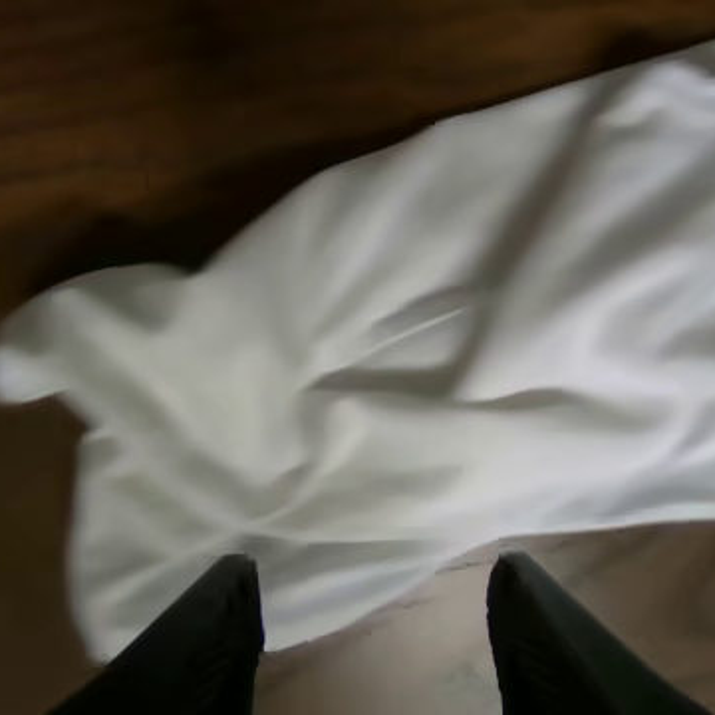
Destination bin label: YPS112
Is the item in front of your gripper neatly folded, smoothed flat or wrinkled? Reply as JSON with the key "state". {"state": "wrinkled"}
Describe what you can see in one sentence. A rumpled white cloth lies on a brown wooden-looking surface, with two dark gripper fingers at the bottom edge of the view.
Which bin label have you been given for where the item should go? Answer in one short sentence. The destination bin label is YPS112.
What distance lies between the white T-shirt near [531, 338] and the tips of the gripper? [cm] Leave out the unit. 12.9
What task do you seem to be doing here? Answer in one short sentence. I seem to be handling a piece of white cloth, perhaps to straighten or fold it.
